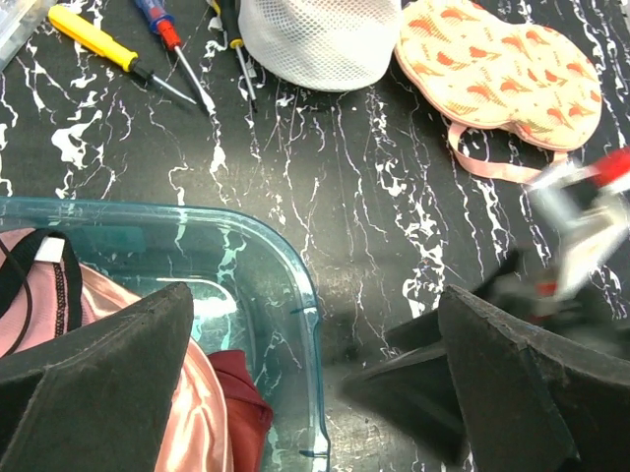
| estimated depth of the spot at [445, 122] | 52.0 centimetres. |
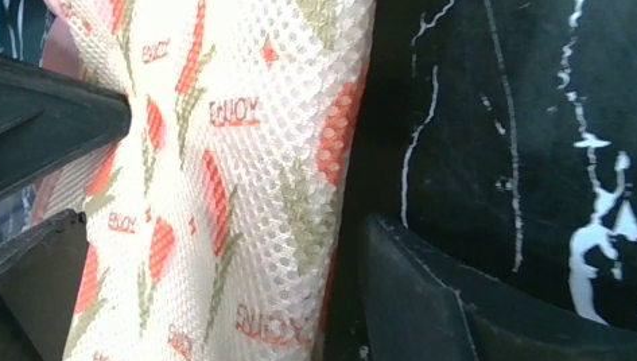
| estimated depth of the spot at [622, 189] | 11.4 centimetres. |
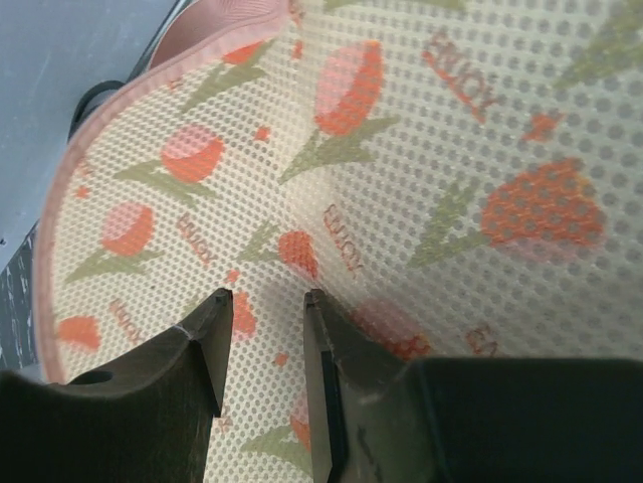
| estimated depth of the spot at [248, 383] | 15.6 centimetres. |
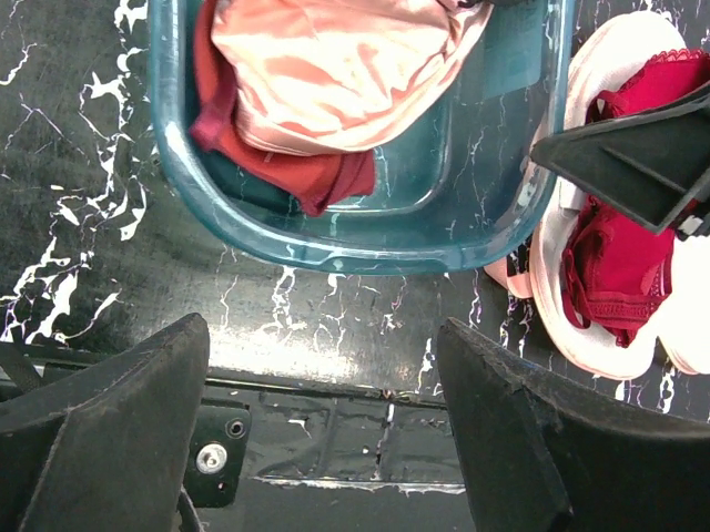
| estimated depth of the spot at [171, 227] | 29.2 centimetres. |
